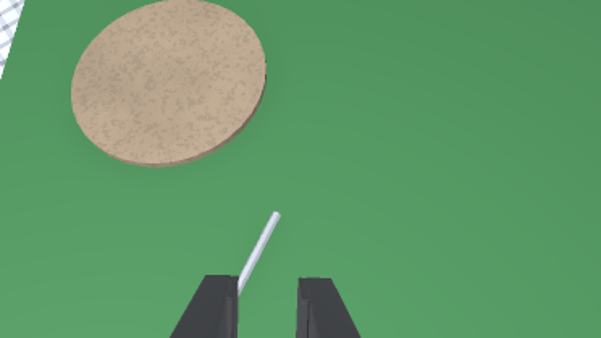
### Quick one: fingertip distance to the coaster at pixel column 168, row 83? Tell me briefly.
approx 13.7 cm

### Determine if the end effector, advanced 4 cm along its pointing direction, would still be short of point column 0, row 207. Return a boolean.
True

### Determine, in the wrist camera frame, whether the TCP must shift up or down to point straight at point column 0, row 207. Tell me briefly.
The gripper should go up.

